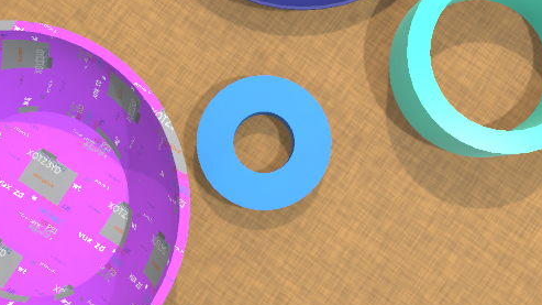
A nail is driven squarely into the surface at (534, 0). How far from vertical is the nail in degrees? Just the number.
90

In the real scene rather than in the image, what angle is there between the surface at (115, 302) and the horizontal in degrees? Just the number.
62

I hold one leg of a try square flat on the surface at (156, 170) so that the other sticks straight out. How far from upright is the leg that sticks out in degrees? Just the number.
63

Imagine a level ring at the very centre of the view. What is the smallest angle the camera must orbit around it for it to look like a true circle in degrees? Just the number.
4

